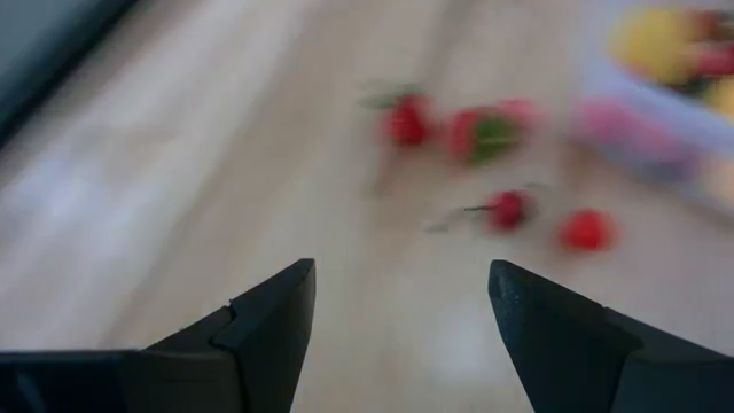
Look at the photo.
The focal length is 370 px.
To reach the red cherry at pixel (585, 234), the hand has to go right.
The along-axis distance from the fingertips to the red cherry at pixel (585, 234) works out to 9cm.
